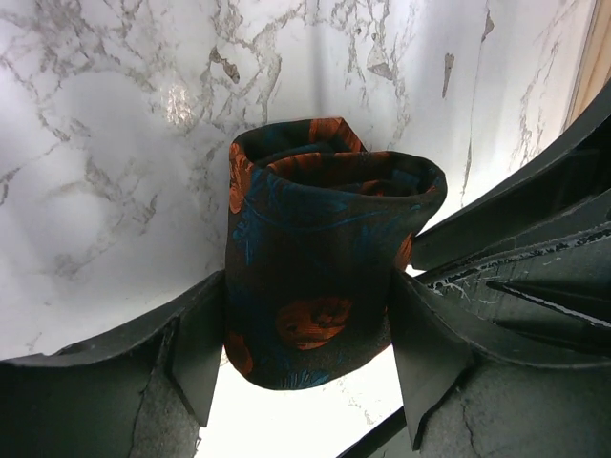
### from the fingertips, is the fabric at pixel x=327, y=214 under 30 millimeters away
no

